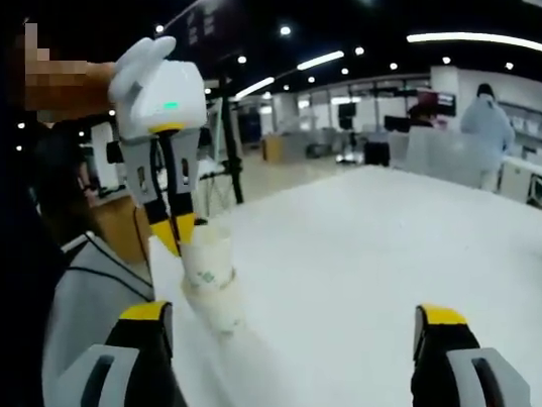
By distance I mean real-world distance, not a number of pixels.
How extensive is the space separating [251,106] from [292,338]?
6.290 m

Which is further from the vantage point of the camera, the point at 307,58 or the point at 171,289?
the point at 307,58

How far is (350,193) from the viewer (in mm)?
768

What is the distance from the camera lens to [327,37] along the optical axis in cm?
318.6

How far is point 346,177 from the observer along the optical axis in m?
0.983

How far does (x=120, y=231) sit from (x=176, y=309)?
188.6 centimetres

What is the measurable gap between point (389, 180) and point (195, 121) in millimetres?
944

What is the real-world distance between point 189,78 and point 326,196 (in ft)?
2.270

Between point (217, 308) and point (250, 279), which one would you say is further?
point (250, 279)

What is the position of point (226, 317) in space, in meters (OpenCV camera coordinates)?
(-0.058, 0.141, 0.236)

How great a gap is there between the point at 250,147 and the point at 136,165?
20.260ft

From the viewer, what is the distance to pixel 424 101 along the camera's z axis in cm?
204.6

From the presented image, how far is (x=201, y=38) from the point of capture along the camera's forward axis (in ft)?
1.905

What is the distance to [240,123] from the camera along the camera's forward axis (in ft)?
19.451

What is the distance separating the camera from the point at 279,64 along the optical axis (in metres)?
4.587

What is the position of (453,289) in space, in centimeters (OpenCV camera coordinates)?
(31.7, 14.9, 24.8)

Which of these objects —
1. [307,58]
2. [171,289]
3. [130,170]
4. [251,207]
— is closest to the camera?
[130,170]

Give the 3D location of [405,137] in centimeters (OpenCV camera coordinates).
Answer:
(126.2, -64.7, 167.8)

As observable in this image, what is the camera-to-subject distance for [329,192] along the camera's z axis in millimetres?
809

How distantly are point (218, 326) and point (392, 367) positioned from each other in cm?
23.1

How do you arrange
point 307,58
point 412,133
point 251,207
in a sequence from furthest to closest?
point 307,58 → point 412,133 → point 251,207

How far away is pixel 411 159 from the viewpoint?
3.144ft

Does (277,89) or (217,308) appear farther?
(277,89)
